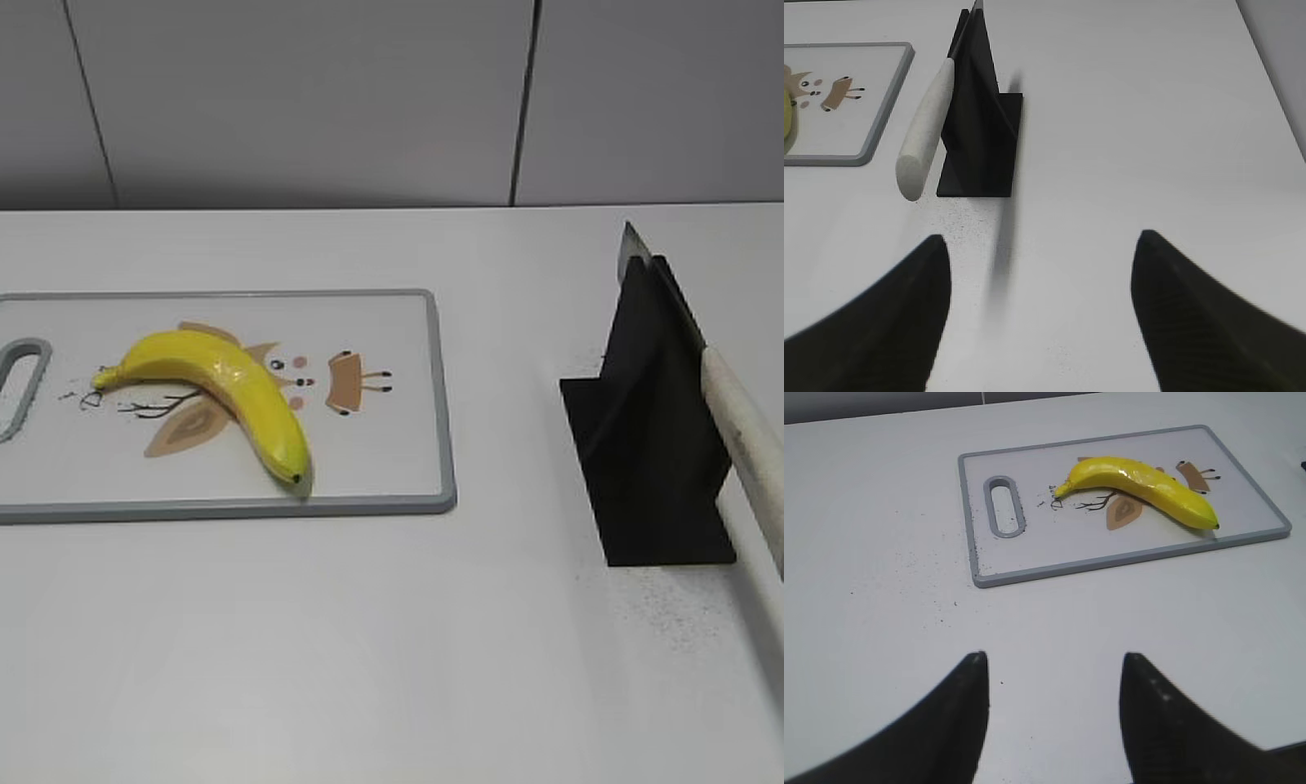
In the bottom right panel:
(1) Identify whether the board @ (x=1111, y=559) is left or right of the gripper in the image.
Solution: right
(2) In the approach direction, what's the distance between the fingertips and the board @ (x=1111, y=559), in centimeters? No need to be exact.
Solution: 31 centimeters
